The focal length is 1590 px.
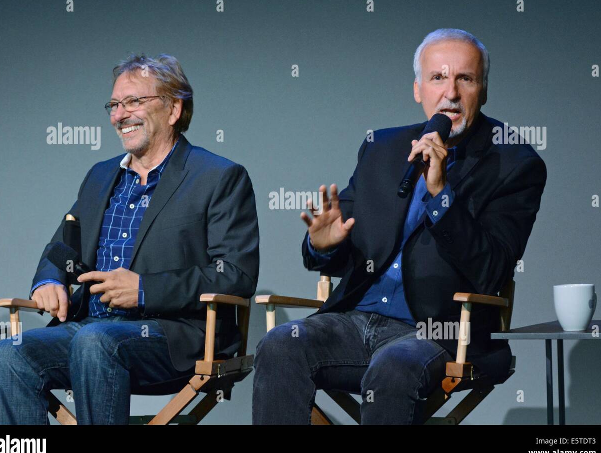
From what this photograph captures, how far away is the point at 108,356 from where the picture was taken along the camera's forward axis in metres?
4.74

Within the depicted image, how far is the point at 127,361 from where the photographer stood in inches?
191

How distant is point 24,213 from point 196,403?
1.23 meters

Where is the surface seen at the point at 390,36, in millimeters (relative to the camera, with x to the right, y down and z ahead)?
(407, -857, 7196)

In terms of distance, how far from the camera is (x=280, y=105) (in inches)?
290

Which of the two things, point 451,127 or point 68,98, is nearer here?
point 451,127

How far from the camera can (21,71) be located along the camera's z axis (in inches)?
302

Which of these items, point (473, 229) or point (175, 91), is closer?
point (473, 229)

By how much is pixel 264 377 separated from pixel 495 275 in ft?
2.69

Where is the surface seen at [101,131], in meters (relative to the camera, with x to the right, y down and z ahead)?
(-0.95, -0.45, 7.57)

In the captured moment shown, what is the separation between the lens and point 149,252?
17.9ft

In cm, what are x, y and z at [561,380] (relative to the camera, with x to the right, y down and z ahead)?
(80, 47, 489)

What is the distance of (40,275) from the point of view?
5.75 m

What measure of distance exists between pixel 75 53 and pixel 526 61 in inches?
85.2

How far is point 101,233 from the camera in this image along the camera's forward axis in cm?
574

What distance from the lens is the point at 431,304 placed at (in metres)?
4.84

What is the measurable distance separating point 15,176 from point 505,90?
238cm

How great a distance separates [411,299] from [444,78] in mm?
797

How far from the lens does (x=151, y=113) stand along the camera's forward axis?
5.83 m

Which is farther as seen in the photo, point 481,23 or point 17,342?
point 481,23

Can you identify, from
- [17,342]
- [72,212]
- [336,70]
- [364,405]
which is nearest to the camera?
[364,405]

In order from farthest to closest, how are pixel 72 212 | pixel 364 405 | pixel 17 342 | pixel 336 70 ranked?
pixel 336 70 → pixel 72 212 → pixel 17 342 → pixel 364 405

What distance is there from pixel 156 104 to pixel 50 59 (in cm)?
195
